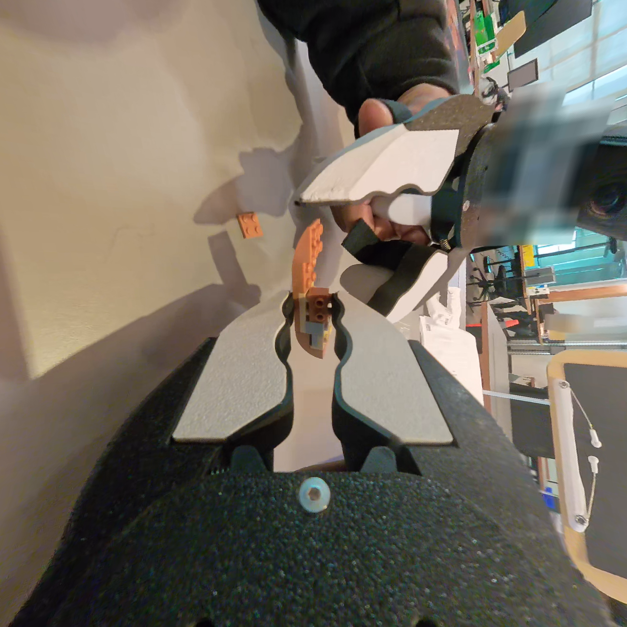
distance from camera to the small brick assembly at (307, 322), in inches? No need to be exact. About 5 in.
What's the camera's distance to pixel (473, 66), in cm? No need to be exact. About 230 cm.
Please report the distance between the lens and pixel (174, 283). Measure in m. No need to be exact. About 0.15 m.
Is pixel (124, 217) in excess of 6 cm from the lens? Yes.
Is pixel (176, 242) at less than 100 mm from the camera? No.
